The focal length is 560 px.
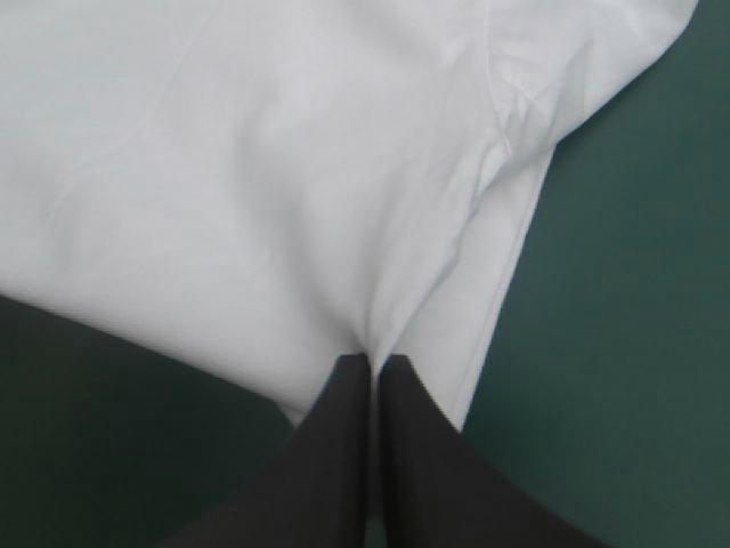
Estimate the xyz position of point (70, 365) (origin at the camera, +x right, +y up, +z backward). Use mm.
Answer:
(-123, -50, -239)

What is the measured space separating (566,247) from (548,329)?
35mm

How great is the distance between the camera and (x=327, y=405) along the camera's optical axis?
9.5 cm

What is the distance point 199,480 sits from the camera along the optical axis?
22.8 centimetres

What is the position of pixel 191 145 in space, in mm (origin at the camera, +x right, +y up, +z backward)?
(-67, 40, -220)

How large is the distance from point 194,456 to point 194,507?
1.9cm

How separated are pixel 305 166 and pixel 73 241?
0.283 ft

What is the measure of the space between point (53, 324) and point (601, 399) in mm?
227

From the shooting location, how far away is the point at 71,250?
20.1 cm

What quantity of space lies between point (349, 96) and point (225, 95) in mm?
50

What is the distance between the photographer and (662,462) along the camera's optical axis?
0.696ft

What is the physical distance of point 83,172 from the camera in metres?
0.21

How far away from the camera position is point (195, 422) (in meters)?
0.23

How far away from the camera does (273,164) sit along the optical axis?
0.21m

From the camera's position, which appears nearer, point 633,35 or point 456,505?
point 456,505

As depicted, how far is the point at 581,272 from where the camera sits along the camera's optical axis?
0.23m

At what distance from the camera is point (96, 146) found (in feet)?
0.71

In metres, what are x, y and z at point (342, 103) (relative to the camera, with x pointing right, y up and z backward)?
(-0.008, 0.057, -0.222)

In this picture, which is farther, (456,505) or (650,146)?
(650,146)

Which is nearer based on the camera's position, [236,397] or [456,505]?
[456,505]

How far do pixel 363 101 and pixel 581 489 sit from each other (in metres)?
0.17
